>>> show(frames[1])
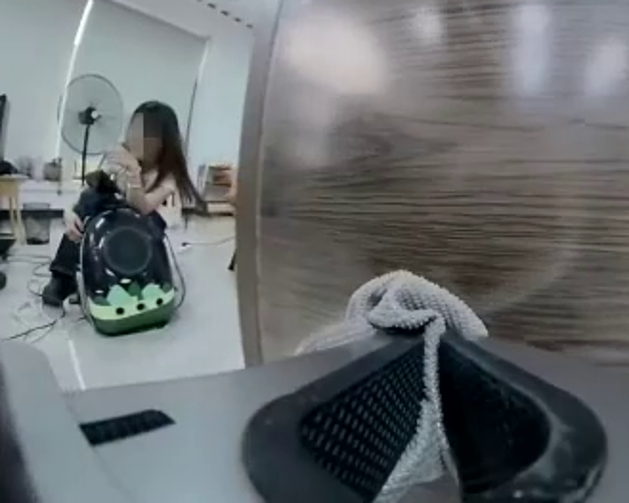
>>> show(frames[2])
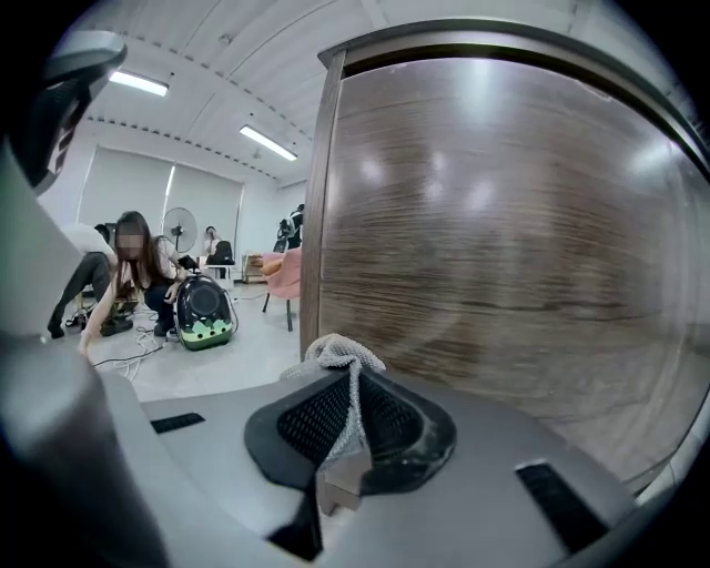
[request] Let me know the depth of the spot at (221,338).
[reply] 82cm.
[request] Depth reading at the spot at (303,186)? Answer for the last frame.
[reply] 377cm or so.
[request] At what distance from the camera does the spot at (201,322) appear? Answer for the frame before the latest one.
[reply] About 121cm.
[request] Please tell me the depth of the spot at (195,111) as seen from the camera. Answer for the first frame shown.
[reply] I'd say 397cm.
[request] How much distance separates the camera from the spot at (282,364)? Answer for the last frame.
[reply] Around 78cm.
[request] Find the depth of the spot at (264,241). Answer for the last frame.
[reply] Estimated at 403cm.
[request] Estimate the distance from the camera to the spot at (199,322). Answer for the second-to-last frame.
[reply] I'd estimate 120cm.
